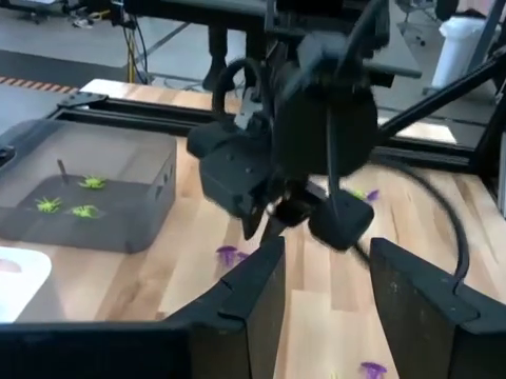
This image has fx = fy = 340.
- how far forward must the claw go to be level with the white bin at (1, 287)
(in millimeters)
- About 151 millimeters along the axis.
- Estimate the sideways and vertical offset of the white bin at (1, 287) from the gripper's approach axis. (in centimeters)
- The gripper should go 27.0 centimeters left and 12.4 centimeters down.
